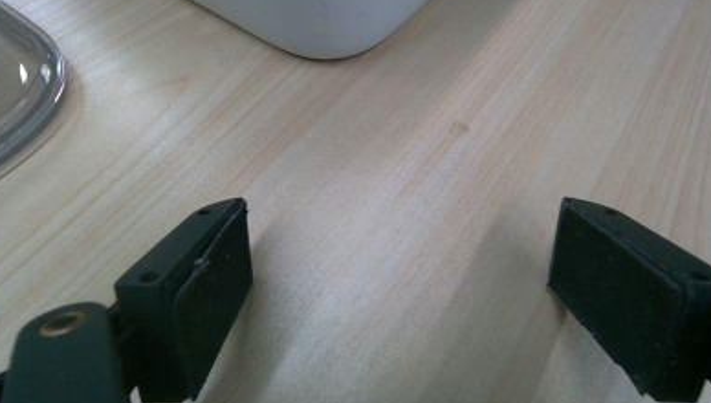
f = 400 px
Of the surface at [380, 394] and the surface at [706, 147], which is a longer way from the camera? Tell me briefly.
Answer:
the surface at [706, 147]
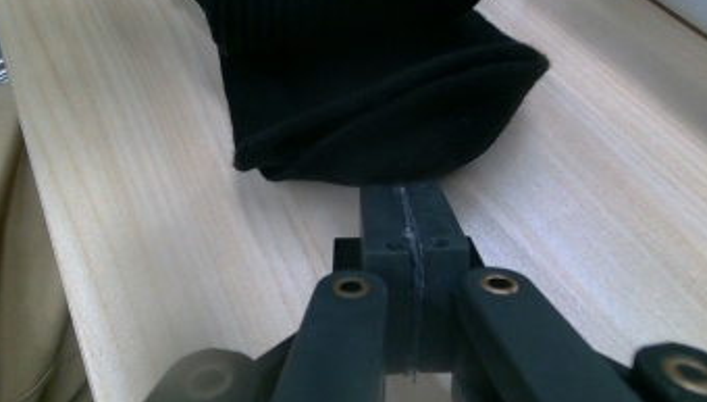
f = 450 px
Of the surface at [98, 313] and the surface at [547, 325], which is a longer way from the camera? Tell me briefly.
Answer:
the surface at [98, 313]
